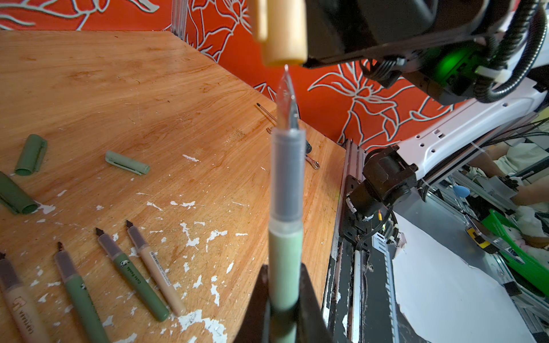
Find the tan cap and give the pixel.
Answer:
[282,29]

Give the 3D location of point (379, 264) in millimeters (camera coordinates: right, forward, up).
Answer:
(193, 370, -179)

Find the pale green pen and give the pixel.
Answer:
[286,183]

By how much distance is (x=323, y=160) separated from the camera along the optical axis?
532 millimetres

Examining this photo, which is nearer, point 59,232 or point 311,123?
point 59,232

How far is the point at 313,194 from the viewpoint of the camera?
1.385 ft

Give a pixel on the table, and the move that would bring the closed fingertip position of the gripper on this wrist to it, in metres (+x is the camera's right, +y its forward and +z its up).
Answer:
(149,89), offset (-0.282, 0.325, 0.206)

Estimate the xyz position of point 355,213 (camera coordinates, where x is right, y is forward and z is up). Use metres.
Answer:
(0.168, 0.425, -0.099)

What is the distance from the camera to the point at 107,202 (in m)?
0.245

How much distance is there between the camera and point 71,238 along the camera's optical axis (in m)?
0.208

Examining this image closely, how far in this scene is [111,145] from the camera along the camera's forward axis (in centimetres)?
29.8

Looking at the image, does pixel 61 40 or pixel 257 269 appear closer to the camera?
pixel 257 269

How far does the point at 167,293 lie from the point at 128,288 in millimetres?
38

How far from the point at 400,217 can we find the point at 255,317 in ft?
1.825

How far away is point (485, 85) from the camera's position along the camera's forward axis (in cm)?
16.6

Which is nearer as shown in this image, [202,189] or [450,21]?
[450,21]

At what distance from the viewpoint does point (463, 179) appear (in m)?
0.968

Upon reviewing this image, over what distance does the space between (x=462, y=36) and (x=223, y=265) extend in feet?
0.942

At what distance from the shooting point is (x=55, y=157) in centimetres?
25.3

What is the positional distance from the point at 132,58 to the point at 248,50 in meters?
0.351
